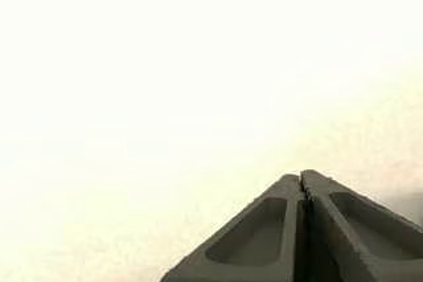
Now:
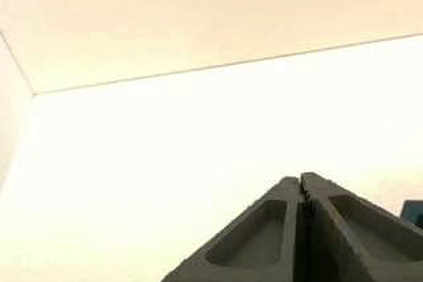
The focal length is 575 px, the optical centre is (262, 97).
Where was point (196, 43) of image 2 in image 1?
out of view
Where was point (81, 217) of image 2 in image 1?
out of view
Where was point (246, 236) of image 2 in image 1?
on the gripper
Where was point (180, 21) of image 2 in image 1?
out of view
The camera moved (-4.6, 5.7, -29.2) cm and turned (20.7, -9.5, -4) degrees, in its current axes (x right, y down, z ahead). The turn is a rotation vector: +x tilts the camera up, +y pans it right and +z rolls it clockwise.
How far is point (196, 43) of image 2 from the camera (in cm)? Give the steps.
In image 1: out of view, so can't triangulate
Estimated depth ~ 76.7 cm
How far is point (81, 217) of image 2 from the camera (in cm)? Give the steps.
In image 1: out of view, so can't triangulate
Estimated depth ~ 64.7 cm
